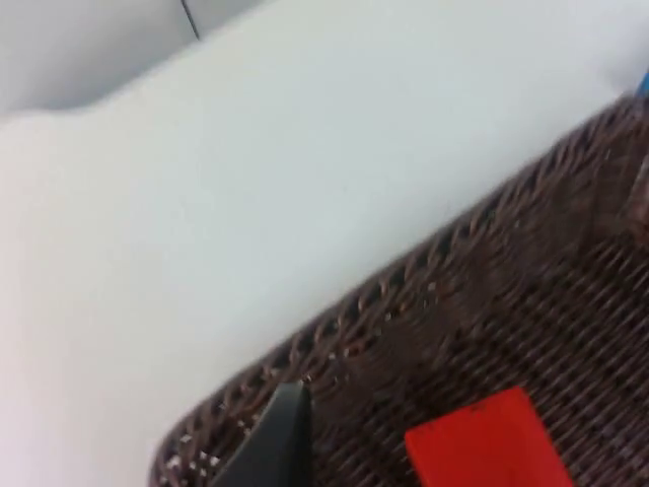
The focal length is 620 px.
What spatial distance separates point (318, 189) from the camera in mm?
356

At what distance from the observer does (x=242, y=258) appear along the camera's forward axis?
346 millimetres

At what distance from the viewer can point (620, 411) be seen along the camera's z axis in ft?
0.93

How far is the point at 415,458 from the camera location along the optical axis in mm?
235

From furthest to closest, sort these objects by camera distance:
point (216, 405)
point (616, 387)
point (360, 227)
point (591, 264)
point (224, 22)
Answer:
point (224, 22), point (360, 227), point (591, 264), point (616, 387), point (216, 405)

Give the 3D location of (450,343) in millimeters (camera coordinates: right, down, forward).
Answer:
(58, 42, 298)

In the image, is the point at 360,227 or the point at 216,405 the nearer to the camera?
the point at 216,405

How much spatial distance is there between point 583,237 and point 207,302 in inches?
7.77

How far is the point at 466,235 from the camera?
26.3 centimetres

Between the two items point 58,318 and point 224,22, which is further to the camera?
point 224,22

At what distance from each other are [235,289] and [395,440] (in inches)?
4.61

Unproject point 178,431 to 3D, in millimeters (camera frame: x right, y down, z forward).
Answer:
(-59, 69, 246)

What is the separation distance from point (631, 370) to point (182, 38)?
1.135 ft

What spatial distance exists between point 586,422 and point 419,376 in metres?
0.08

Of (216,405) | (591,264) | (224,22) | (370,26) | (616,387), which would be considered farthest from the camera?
(224,22)

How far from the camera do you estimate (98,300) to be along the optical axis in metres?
0.35

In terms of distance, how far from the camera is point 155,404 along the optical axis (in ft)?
1.06

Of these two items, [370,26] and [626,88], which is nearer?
[626,88]

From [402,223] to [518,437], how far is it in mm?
143

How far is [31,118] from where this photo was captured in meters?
0.40

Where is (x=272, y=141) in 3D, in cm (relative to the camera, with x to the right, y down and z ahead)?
(-3.4, -6.8, 37.2)

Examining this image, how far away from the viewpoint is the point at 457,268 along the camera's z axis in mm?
268

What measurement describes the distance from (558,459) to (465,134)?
0.19 metres
